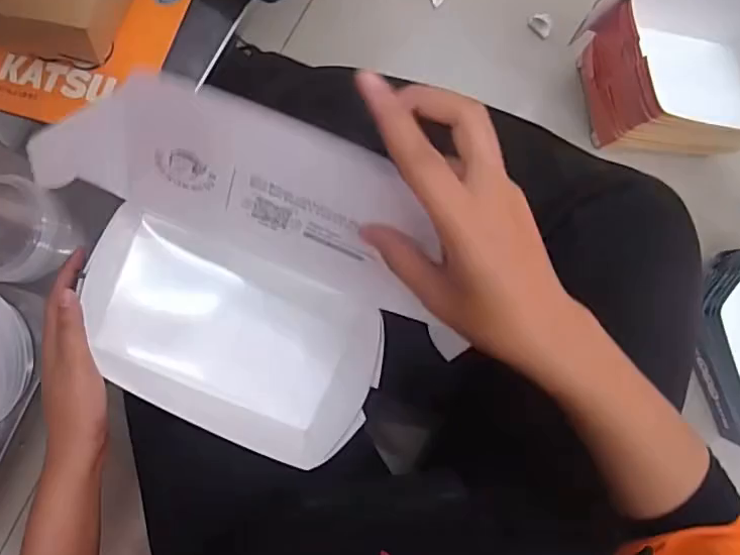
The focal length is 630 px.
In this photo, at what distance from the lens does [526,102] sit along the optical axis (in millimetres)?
672

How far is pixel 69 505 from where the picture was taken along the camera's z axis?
1.115ft

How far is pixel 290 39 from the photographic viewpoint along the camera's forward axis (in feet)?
2.111

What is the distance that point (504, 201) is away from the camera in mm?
281

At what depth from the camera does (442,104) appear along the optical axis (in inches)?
10.70

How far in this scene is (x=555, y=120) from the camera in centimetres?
67.1

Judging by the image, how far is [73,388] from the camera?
0.353 m

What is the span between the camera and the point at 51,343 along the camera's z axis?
36.5 centimetres

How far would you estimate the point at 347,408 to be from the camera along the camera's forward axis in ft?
1.412
